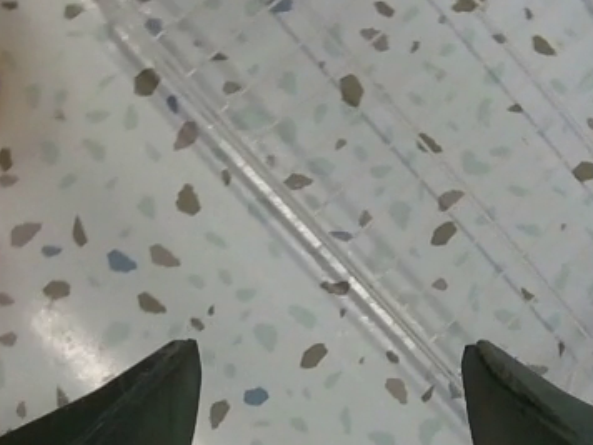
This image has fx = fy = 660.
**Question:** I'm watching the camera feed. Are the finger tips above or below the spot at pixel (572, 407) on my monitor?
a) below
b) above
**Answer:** b) above

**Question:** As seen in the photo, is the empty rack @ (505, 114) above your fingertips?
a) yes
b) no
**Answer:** a) yes

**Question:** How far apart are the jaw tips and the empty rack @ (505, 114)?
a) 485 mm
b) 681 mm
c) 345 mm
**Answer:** c) 345 mm

